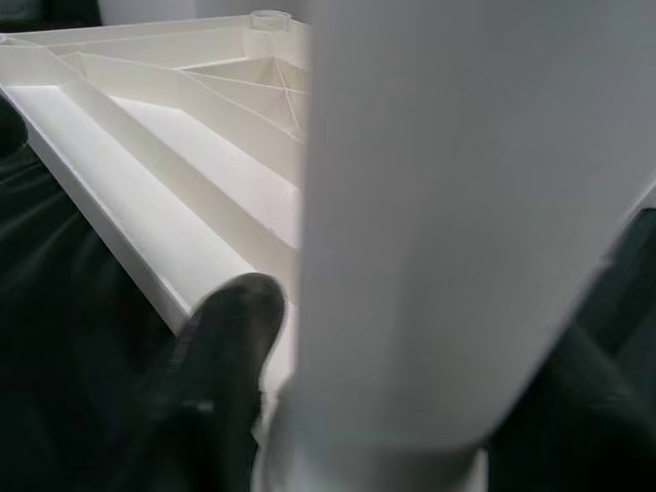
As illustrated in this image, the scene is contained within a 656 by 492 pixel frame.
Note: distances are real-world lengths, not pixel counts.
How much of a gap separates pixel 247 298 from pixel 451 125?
4.6cm

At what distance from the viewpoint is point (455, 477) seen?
0.063m

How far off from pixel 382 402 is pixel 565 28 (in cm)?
5.2

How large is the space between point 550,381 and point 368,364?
2.5 cm

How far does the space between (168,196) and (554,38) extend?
0.691 ft

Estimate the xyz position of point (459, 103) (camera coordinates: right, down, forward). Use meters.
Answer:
(0.016, -0.016, 0.049)

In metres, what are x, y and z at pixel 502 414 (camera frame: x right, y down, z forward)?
(0.025, 0.025, 0.060)

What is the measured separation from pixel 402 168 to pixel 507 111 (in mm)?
14

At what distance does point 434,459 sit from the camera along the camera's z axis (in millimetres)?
61

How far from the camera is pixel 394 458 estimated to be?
6.1 cm

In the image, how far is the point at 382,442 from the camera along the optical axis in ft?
0.196

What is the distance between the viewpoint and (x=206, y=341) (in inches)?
2.53

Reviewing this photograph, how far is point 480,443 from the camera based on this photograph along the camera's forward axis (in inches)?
2.45

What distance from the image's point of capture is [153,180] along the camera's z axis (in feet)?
0.772

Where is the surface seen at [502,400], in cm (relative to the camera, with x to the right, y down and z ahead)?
(2.5, 2.3, 5.9)

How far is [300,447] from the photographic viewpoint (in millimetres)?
66

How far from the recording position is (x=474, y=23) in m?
0.045
